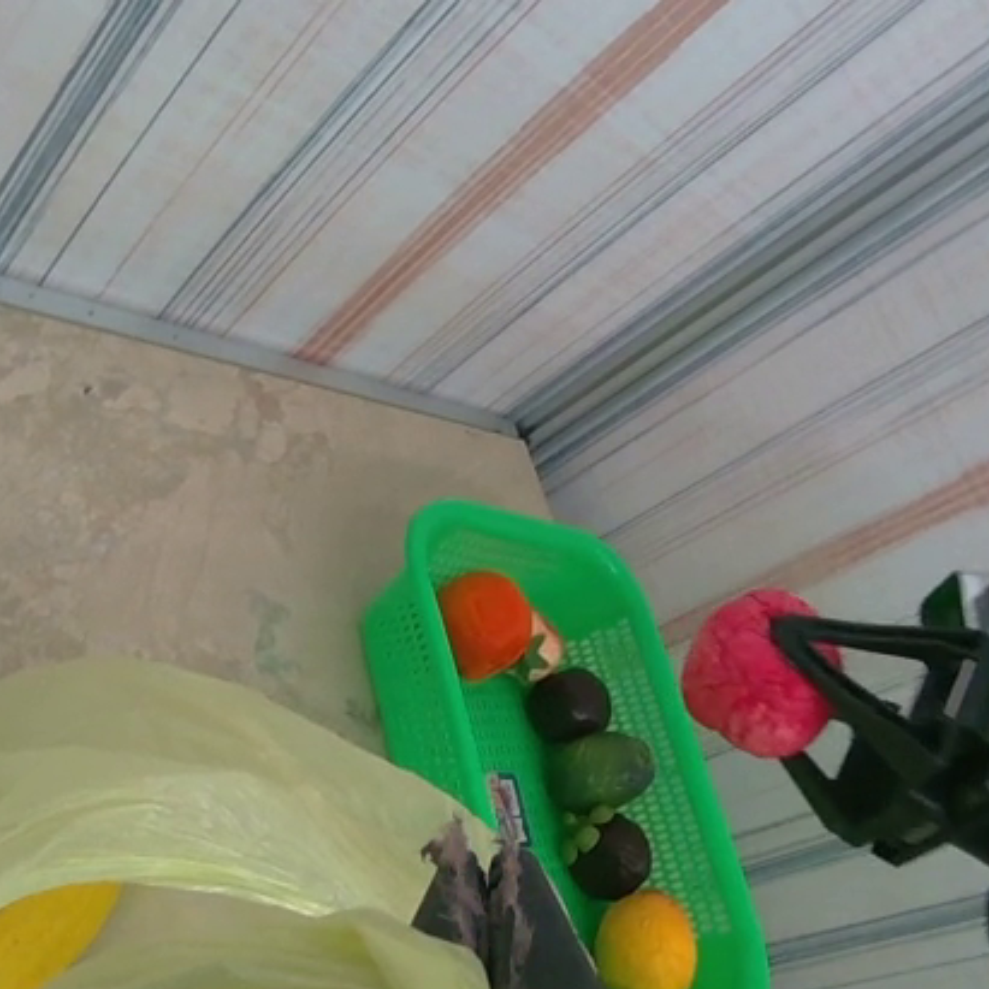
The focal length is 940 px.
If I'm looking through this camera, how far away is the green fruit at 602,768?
around 26.7 inches
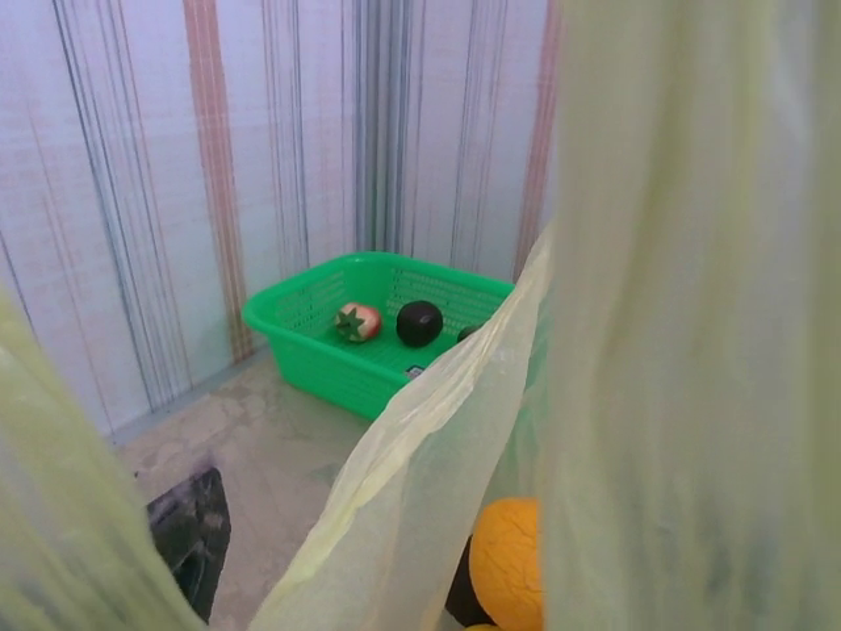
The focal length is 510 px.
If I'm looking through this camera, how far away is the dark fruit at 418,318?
around 26.4 inches
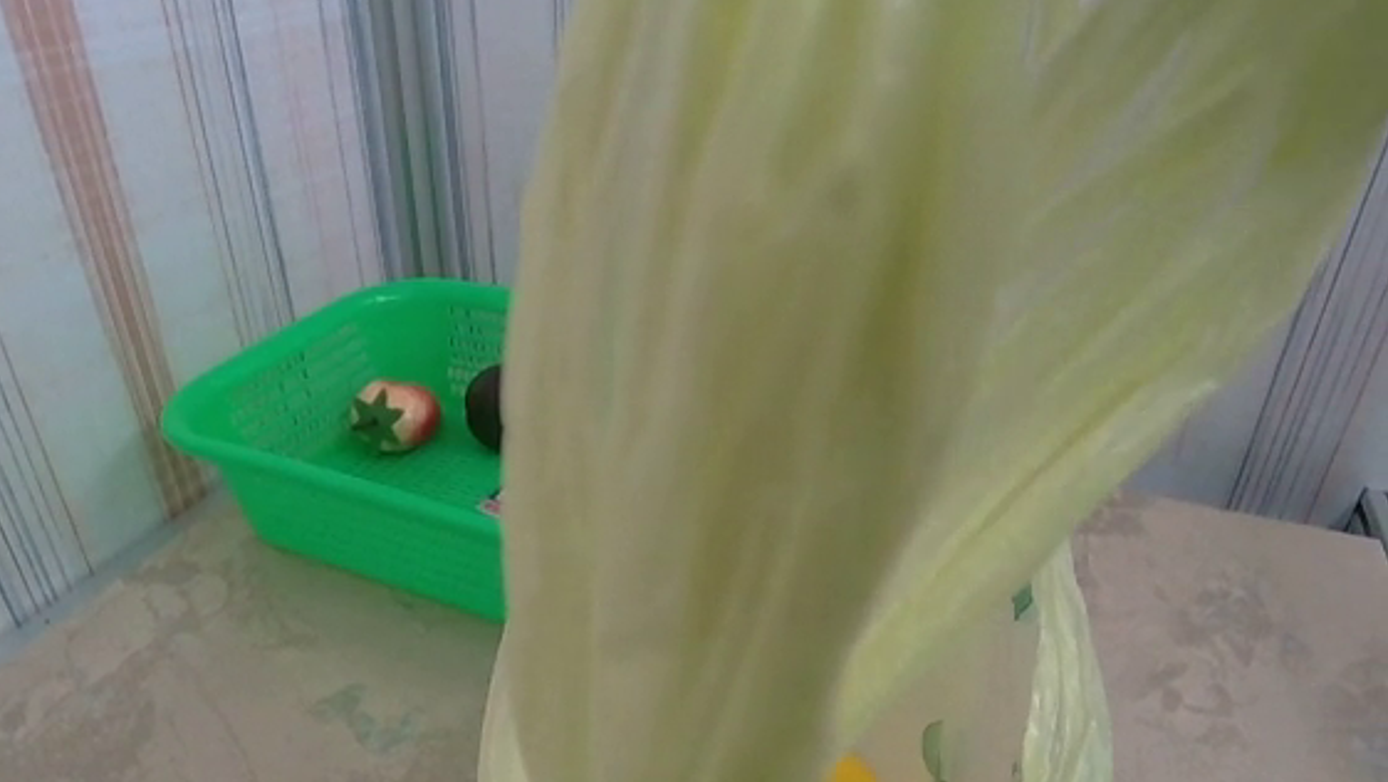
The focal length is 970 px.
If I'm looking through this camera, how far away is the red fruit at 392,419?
around 26.6 inches
